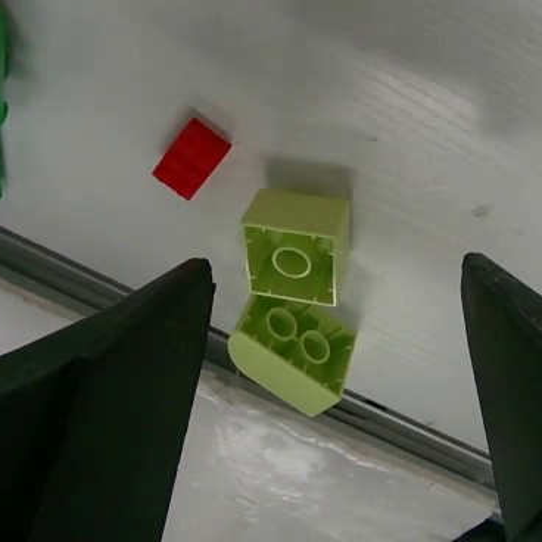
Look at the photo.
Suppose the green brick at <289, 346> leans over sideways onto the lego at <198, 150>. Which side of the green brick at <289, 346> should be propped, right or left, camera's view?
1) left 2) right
1
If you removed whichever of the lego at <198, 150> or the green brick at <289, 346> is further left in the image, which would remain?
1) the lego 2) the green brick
2
